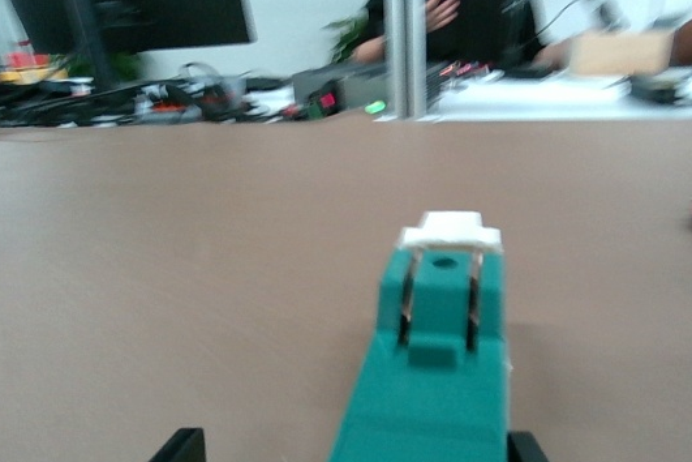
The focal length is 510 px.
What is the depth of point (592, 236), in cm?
31.3
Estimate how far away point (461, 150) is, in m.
0.525
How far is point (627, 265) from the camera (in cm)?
27.6
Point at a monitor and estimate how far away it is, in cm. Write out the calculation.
Position in the image: (97, 1)
Edge pixels: (21, 18), (246, 18)
Size in the image = 246 − 21 = 225 px
Physical size ≈ 39.4 cm
Distance = focal length × physical size ÷ size in the image = 510 × 39.4 ÷ 225 = 89.3 cm
